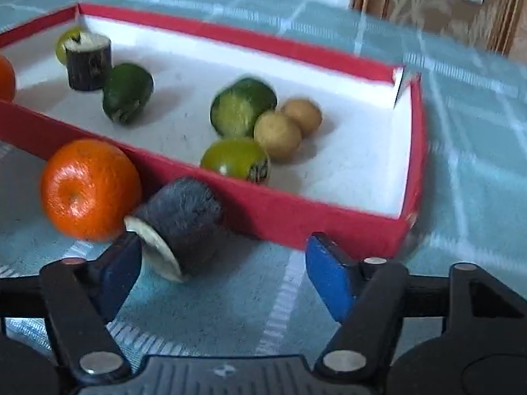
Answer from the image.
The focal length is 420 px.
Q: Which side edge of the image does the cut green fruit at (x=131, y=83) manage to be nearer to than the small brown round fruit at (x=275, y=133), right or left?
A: Left.
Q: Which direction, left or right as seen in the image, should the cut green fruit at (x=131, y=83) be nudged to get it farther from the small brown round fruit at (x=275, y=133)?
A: Left.
